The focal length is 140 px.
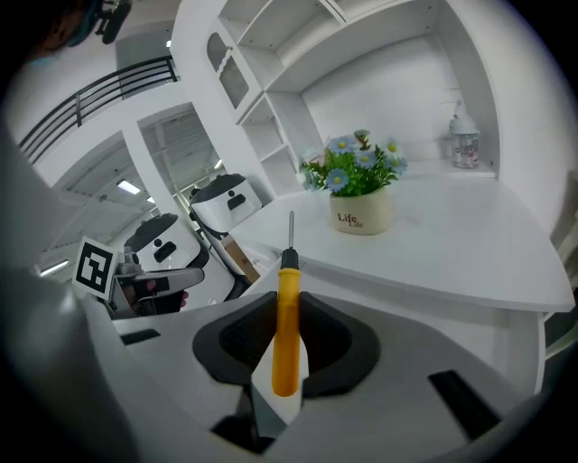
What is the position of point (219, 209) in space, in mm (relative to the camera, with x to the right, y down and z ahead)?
(-532, -143, 963)

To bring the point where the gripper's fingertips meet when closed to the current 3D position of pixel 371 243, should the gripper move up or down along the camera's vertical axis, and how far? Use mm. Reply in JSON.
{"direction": "up", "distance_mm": 26}

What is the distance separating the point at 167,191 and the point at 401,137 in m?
1.998

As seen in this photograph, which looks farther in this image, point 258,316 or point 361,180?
point 361,180

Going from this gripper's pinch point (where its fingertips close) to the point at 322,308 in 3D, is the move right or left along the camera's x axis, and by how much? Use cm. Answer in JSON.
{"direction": "right", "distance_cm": 2.7}

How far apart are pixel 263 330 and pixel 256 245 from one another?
0.412m

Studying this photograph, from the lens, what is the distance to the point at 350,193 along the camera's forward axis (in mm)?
212

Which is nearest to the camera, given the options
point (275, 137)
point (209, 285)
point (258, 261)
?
point (258, 261)

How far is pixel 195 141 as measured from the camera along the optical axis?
2535 millimetres

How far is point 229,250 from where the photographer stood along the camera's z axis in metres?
0.795

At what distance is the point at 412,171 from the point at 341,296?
491 mm

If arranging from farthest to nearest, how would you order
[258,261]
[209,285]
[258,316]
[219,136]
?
[219,136] → [209,285] → [258,261] → [258,316]

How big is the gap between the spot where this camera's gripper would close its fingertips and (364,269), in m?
0.139

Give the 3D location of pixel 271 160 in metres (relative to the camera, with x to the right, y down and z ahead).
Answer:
(-0.112, -0.407, 0.767)

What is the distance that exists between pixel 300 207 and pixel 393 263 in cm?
38.6

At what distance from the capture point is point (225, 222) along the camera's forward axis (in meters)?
0.990

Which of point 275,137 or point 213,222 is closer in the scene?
point 275,137

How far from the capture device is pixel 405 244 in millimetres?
178

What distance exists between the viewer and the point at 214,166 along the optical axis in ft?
14.969

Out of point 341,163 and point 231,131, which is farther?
point 231,131

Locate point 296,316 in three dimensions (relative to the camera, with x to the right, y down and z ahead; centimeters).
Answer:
(0.5, 6.8, 9.5)

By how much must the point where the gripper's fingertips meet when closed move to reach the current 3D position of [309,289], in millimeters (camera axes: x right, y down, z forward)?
(58, 109, 233)

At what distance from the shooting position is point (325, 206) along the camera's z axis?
42.3 centimetres

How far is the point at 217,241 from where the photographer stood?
41.85 inches

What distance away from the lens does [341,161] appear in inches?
6.88

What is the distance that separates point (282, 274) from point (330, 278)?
0.274m

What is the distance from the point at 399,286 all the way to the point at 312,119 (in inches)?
31.42
